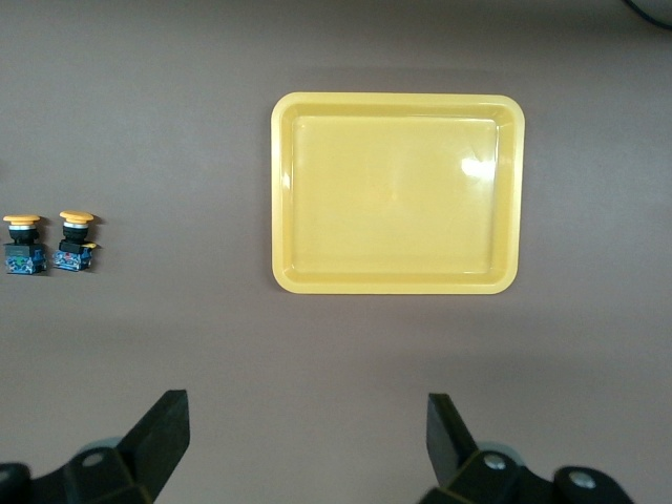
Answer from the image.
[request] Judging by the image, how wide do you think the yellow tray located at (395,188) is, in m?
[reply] 0.337 m.
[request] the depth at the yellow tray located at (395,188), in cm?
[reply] 56.8 cm.
